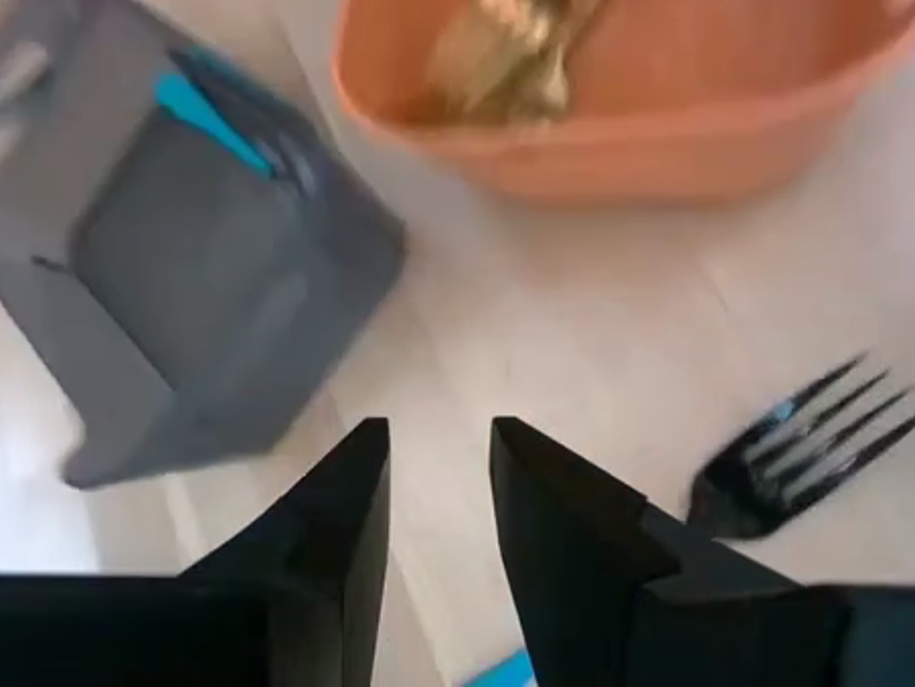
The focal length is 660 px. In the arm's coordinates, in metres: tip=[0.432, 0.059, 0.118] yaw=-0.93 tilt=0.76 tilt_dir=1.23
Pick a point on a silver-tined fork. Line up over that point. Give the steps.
Silver-tined fork: pixel (808, 444)
Going straight down, the gripper lands at: (583, 471)
Gap right in the picture ≈ 0.064 m
Gap up in the picture ≈ 0.005 m
Picture right, in the arm's axes = (cos(yaw), sin(yaw)) = (cos(-0.93), sin(-0.93)) = (0.598, -0.802)
Picture up, in the arm's axes = (-sin(yaw), cos(yaw)) = (0.802, 0.598)
Move = gap right × picture right + gap up × picture up = 0.064 × (0.598, -0.802) + 0.005 × (0.802, 0.598) = (0.042, -0.048) m
New position = tip + move = (0.432, 0.059) + (0.042, -0.048) = (0.474, 0.011) m
Distance to move = √(0.042² + (-0.048)²) = 0.064 m
Already lined up (within 0.02 m)? 0.064 ≥ 0.02, so no
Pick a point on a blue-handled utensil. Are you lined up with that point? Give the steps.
Blue-handled utensil: pixel (215, 122)
Going straight down, the gripper lands at: (583, 471)
Gap right in the picture ≈ -0.154 m
Gap up in the picture ≈ 0.165 m
Picture right, in the arm's axes = (cos(yaw), sin(yaw)) = (cos(-0.93), sin(-0.93)) = (0.598, -0.802)
Picture up, in the arm's axes = (-sin(yaw), cos(yaw)) = (0.802, 0.598)
Move = gap right × picture right + gap up × picture up = -0.154 × (0.598, -0.802) + 0.165 × (0.802, 0.598) = (0.040, 0.222) m
New position = tip + move = (0.432, 0.059) + (0.040, 0.222) = (0.472, 0.281) m
Distance to move = √(0.040² + 0.222²) = 0.226 m
Lined up (within 0.02 m)? 0.226 ≥ 0.02, so no
